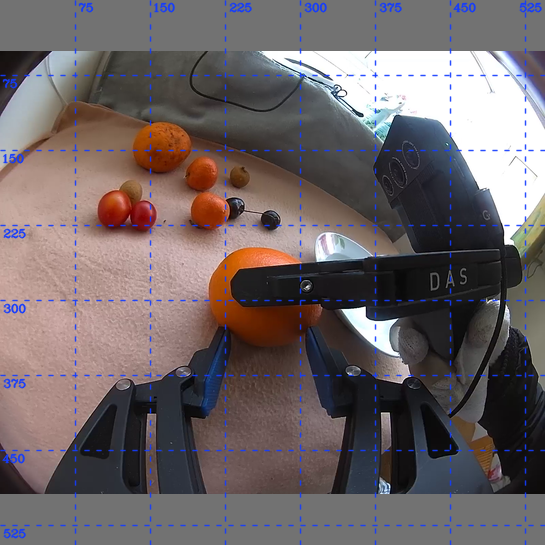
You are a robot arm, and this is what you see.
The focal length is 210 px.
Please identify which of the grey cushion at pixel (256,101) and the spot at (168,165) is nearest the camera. The spot at (168,165)
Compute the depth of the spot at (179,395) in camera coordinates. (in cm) 6.3 cm
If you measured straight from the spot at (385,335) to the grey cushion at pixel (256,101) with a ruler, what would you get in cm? 38.4 cm
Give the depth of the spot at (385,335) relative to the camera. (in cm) 22.1 cm
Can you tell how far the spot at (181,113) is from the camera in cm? 24.0 cm
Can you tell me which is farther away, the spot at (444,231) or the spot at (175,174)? The spot at (175,174)
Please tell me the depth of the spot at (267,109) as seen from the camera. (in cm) 23.8 cm
